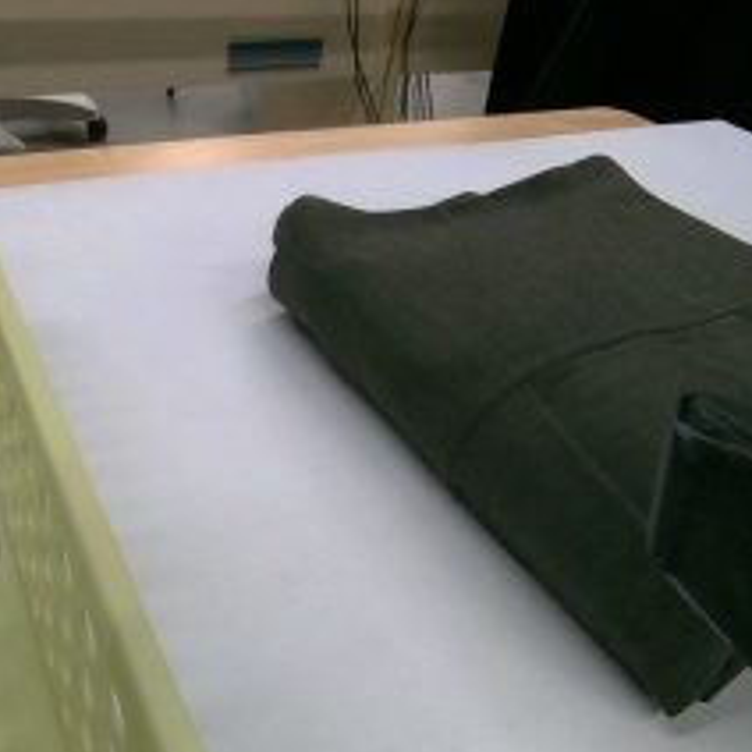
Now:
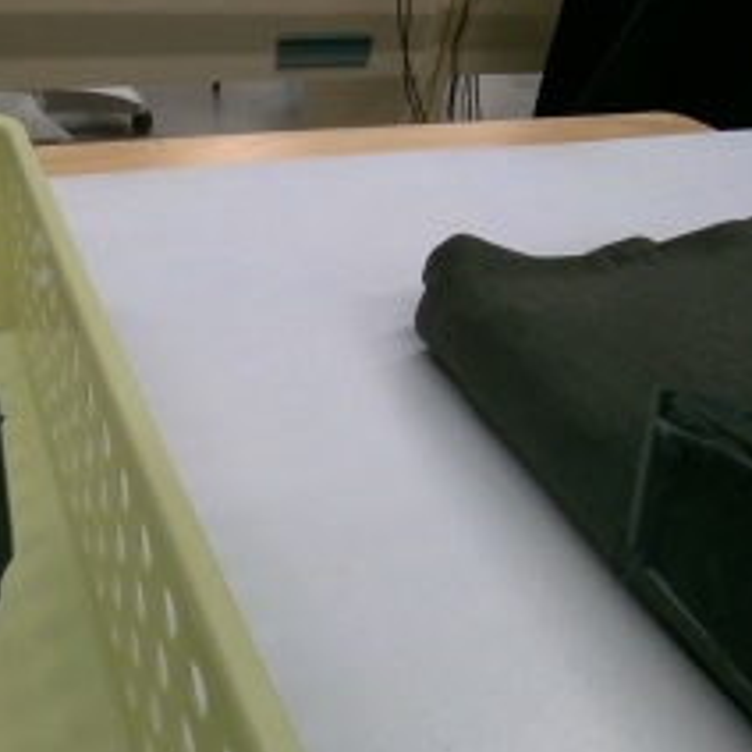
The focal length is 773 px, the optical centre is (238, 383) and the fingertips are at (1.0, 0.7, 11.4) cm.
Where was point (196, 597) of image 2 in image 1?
[112, 619]
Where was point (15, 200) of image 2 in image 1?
out of view
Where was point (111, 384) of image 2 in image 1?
[31, 401]
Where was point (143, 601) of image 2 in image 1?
[69, 623]
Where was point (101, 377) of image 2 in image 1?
[22, 394]
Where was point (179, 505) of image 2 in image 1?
[95, 523]
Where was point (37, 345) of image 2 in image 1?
out of view
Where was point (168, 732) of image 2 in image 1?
out of view
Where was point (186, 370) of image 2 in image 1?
[127, 380]
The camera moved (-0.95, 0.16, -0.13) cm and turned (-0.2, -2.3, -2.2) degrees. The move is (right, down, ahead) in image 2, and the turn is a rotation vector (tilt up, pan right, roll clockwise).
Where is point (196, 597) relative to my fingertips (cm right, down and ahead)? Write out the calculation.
Match in image 1: (112, 619)
Lens distortion: small
Corrected for the turn = (112, 619) rotated by (0.2, 2.3, 2.2) degrees = (135, 610)
Parallax in x = 135 − 196 = -61 px
Pixels from centre = 135 − 238 = -103 px
Depth = (focal length × move right − pixels from centre × move ahead) ÷ parallax = (773 × (-0.95) − (-103) × (-0.13)) ÷ (-61) = (-734.35 − 13.39) ÷ (-61) = -747.74 ÷ (-61) = 12.3 cm
Right of the camera = (x − centre x) × depth ÷ focal length = (196 − 238) × 12.3 ÷ 773 = -0.7 cm
Down from the camera = (y − centre y) × depth ÷ focal length = (597 − 383) × 12.3 ÷ 773 = 3.4 cm
From the fingertips = (right, down, depth) − fingertips = (-0.7, 3.4, 12.3) − (1.0, 0.7, 11.4) = (-1.7, 2.7, 0.9) cm
Between the fingers? no
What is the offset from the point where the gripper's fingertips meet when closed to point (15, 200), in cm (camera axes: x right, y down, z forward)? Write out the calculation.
Match in image 1: out of view, so can't triangulate
Estimated depth ≈ 25.6 cm
Right of the camera = (x − centre x) × depth ÷ focal length = (15 − 238) × 25.6 ÷ 773 = -7.4 cm
Down from the camera = (y − centre y) × depth ÷ focal length = (200 − 383) × 25.6 ÷ 773 = -6.1 cm
From the fingertips = (right, down, depth) − fingertips = (-7.4, -6.1, 25.6) − (1.0, 0.7, 11.4) = (-8.4, -6.8, 14.2) cm
Between the fingers? no
